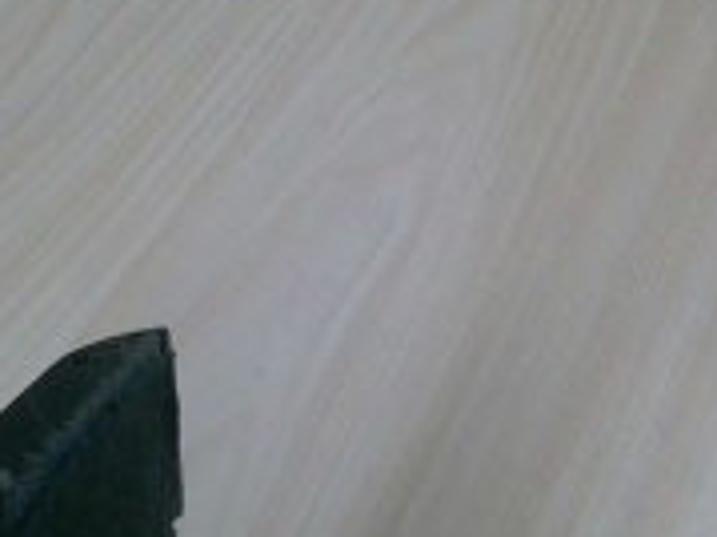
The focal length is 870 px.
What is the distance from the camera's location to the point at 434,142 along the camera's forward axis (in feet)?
0.904

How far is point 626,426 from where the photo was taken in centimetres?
22.6

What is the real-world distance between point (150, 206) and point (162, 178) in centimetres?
1.0

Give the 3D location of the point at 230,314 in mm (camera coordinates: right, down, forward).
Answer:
(-36, 13, 248)

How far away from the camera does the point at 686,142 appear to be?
27.3cm

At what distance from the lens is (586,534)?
0.212 meters

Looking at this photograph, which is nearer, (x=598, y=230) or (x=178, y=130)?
(x=598, y=230)

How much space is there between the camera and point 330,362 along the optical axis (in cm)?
23.9

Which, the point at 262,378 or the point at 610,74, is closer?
the point at 262,378

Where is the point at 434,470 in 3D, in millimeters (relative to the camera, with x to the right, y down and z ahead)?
(20, 53, 222)

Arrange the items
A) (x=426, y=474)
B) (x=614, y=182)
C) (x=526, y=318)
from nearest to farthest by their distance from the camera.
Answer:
(x=426, y=474)
(x=526, y=318)
(x=614, y=182)

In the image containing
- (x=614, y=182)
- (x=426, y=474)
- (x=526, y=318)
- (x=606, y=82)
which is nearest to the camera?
(x=426, y=474)

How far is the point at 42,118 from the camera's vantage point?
28.7 centimetres

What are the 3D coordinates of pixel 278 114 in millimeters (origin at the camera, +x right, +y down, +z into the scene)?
(-25, -49, 284)

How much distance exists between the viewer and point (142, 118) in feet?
0.936

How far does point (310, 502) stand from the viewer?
21.9 cm

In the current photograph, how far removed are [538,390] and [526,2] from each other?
0.481ft

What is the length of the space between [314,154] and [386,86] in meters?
0.036

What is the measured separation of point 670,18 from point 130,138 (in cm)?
18.7

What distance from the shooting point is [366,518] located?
0.217 metres

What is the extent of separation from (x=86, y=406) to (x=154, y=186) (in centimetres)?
19.9

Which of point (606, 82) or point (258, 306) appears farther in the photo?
point (606, 82)

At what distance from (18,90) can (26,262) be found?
6.6cm
